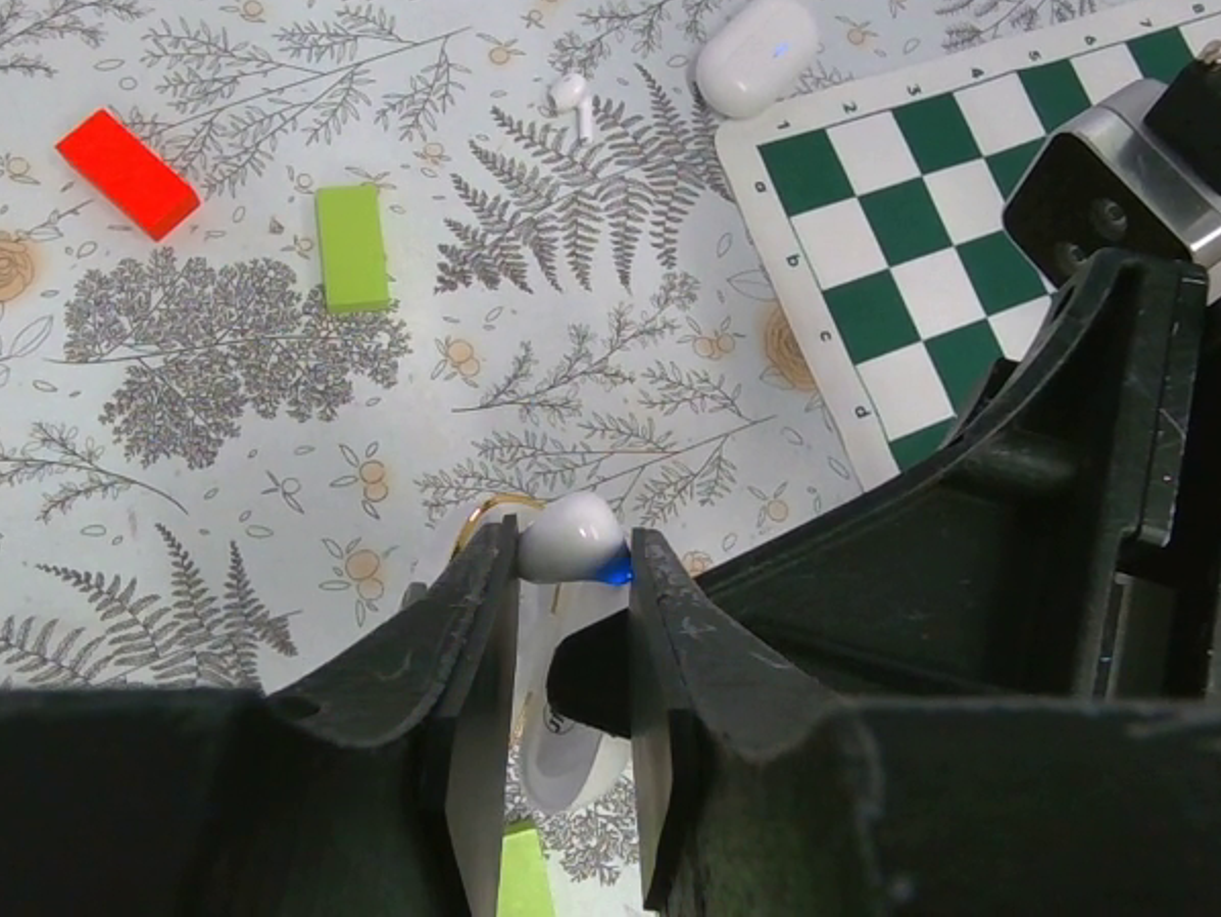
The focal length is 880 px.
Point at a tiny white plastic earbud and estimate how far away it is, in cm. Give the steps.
Pixel: (570, 544)
Opposite edges: (521, 538), (623, 538)
Size in pixels = 623 - 521 = 102 px
Real size ≈ 1.6 cm
Depth = focal length * real size / size in pixels = 880 * 1.6 / 102 = 13.8 cm
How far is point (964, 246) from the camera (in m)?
0.416
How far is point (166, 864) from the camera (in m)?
0.030
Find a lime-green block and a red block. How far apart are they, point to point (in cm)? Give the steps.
Lime-green block: pixel (348, 211), depth ≈ 35.5 cm
Red block: pixel (101, 150), depth ≈ 34.3 cm
Gap in the image plane ≈ 9.7 cm
Depth gap = 35.5 - 34.3 = 1.2 cm
Total distance = sqrt(gap in the image plane^2 + depth gap^2) = sqrt(9.7^2 + 1.2^2) = 9.8 cm
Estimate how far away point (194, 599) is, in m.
0.329
